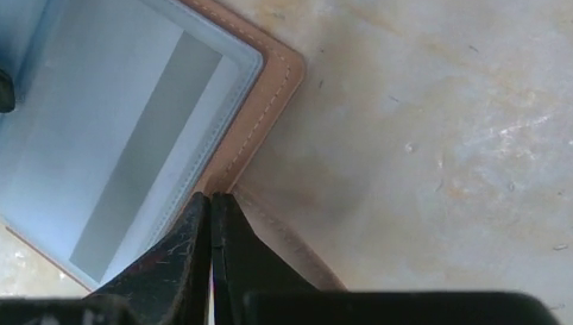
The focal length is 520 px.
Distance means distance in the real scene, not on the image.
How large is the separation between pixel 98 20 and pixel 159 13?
0.020 m

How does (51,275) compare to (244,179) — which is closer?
(244,179)

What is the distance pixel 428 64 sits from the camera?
0.136m

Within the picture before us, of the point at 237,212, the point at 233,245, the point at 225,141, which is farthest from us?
the point at 225,141

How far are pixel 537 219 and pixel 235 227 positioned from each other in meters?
0.082

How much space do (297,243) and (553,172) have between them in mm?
70

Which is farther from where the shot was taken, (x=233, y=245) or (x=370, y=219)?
(x=370, y=219)

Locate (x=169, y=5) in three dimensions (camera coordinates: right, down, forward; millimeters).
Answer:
(-33, -44, 139)

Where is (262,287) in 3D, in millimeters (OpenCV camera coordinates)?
(-4, 20, 83)

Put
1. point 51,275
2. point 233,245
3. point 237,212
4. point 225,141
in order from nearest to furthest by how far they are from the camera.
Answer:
point 233,245, point 237,212, point 225,141, point 51,275

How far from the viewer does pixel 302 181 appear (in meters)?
0.150

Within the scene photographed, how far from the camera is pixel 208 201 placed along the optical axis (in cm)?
13.7

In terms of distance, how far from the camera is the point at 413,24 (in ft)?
0.438

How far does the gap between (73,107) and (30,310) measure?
5.20 inches

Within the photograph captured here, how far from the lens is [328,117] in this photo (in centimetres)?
14.4

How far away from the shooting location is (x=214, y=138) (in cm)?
14.7

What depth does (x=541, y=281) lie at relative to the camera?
5.79 inches

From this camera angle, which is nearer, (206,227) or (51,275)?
(206,227)

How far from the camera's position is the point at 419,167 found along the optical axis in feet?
0.471

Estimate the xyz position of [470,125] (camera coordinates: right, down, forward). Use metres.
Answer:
(0.047, -0.010, 0.138)

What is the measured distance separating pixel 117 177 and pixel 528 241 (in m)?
0.118

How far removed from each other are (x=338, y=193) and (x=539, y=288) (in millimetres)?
59

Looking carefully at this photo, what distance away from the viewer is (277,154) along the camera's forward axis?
0.489ft
